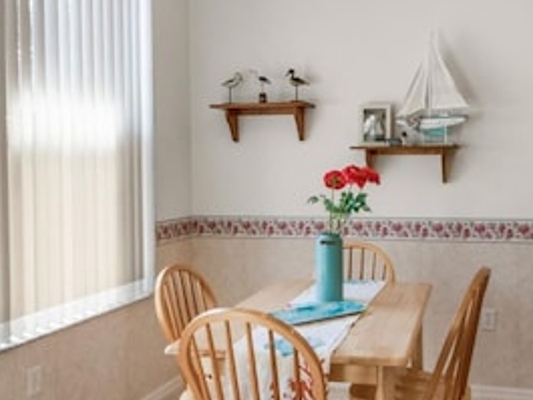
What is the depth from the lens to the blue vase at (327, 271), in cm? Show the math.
Opposite edges: (329, 231), (329, 303)
Physical size across the view: about 26.5 cm
Apparent size = 303 - 231 = 72 px
Focal length: about 620 px
Distance from the camera = focal length * physical size / apparent size = 620 * 26.5 / 72 = 228.2 cm
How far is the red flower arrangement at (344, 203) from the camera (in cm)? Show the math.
Opposite edges: (326, 223), (380, 179)
Physical size across the view: about 25.6 cm
Apparent size = sqrt((380 - 326)^2 + (223 - 179)^2) = 70 px
Distance from the camera = focal length * physical size / apparent size = 620 * 25.6 / 70 = 226.7 cm
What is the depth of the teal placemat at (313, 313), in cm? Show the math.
Opposite edges: (278, 319), (361, 303)
Physical size across the view: about 29.0 cm
Apparent size = sqrt((361 - 278)^2 + (319 - 303)^2) = 85 px
Distance from the camera = focal length * physical size / apparent size = 620 * 29.0 / 85 = 211.5 cm
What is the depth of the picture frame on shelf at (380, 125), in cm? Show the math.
Opposite edges: (378, 102), (378, 142)
Physical size across the view: about 21.5 cm
Apparent size = 142 - 102 = 40 px
Distance from the camera = focal length * physical size / apparent size = 620 * 21.5 / 40 = 333.2 cm
